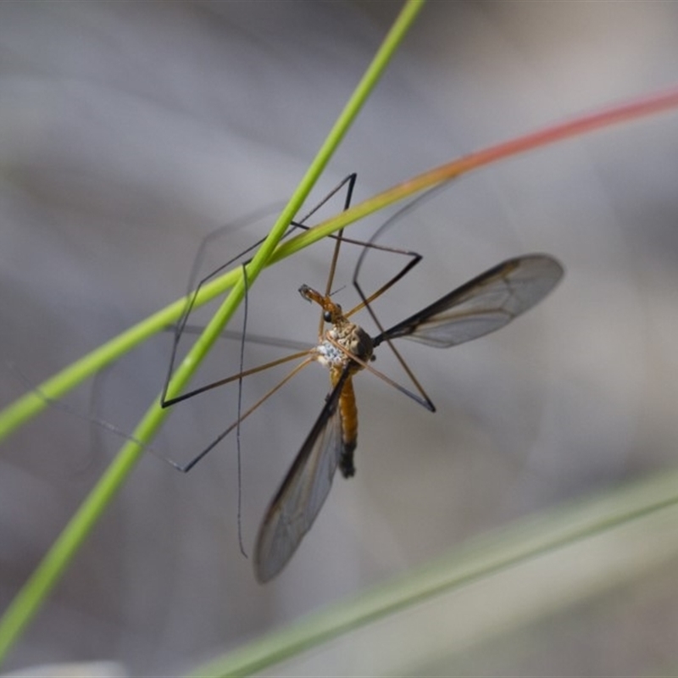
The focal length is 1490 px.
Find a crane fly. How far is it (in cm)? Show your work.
Position in the image: (354, 358)
Edges: (256, 541), (547, 256)
Size in the image = sqrt((547 - 256)^2 + (541 - 256)^2) = 407 px
Real size ≈ 3.0 cm
Distance from the camera = focal length * real size / size in the image = 1490 * 3.0 / 407 = 11.0 cm
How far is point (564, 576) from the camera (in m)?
0.143
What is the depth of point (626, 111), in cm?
7.7
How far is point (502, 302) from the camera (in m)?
0.111
